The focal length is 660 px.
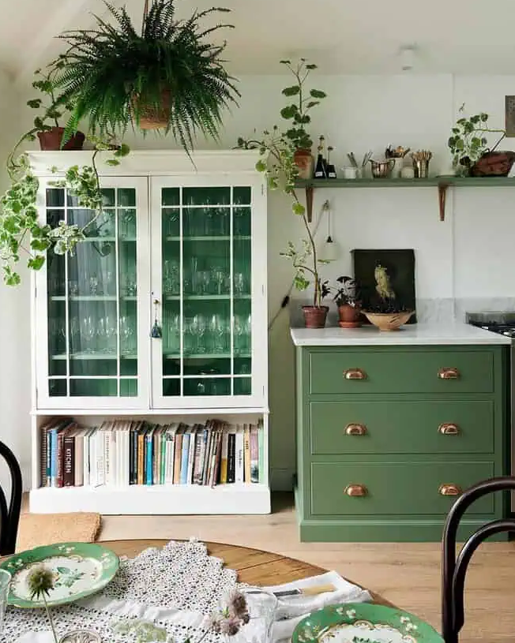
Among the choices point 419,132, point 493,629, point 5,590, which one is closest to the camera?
point 5,590

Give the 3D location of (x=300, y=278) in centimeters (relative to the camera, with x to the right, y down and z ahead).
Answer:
(23, -24, 357)

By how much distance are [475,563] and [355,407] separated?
0.84 meters

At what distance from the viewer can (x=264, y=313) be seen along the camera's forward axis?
3383 mm

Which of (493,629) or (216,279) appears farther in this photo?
(216,279)

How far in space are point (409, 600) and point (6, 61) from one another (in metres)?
3.16

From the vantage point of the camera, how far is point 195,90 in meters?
2.58

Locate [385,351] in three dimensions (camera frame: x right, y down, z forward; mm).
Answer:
(592, 139, 3045)

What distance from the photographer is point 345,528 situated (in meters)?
3.06

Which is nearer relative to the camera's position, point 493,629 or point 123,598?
point 123,598

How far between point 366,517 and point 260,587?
1.95 meters

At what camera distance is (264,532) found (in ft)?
10.5

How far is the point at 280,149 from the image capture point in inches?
142

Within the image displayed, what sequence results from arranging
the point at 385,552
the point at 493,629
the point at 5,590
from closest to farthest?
the point at 5,590
the point at 493,629
the point at 385,552

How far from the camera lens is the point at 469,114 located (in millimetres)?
3698

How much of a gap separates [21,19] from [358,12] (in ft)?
5.31

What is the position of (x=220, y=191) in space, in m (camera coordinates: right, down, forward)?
(-0.19, -0.67, 3.37)

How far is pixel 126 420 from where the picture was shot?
360 cm

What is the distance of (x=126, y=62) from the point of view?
2523mm

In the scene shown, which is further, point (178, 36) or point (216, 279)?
point (216, 279)

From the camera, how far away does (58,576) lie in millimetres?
1246

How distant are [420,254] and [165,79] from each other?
1.83m

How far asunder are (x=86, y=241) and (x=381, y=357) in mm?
1600
